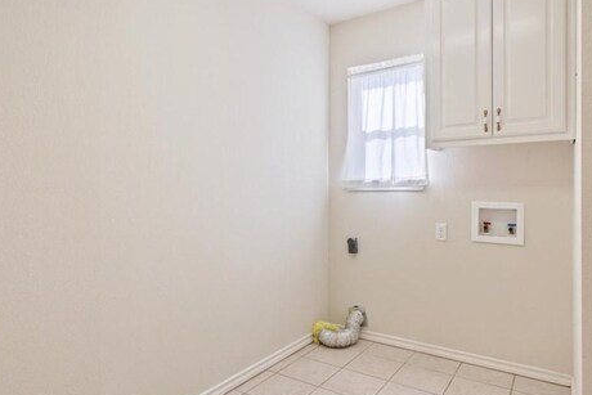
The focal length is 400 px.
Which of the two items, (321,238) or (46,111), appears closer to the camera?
(46,111)

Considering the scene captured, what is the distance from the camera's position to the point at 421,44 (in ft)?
9.54

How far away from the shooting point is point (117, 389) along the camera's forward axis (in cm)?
179

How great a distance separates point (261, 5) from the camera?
8.57ft

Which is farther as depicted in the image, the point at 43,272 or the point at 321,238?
the point at 321,238

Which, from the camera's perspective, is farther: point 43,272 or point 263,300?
point 263,300

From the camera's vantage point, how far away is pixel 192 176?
2.15 metres

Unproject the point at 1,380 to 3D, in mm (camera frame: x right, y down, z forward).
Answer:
(-1055, 653, 1420)

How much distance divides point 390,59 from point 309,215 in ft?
4.37

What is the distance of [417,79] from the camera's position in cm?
290

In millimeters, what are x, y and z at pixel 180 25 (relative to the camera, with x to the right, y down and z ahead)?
(-605, -904, 2052)

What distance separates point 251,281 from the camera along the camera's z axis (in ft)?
8.45

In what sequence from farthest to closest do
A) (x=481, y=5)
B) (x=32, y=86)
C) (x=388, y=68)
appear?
(x=388, y=68)
(x=481, y=5)
(x=32, y=86)

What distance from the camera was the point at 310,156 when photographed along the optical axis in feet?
10.4

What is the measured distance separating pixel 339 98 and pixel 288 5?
84 centimetres

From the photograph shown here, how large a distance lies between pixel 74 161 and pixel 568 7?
2.58m

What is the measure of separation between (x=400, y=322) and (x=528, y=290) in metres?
0.89

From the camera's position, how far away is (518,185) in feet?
8.54

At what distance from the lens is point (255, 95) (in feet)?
8.47

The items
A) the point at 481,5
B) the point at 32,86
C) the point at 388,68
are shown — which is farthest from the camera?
the point at 388,68

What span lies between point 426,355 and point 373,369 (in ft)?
1.57

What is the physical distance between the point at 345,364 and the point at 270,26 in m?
2.35

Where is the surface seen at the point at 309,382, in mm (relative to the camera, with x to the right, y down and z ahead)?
(78, 1128, 2497)
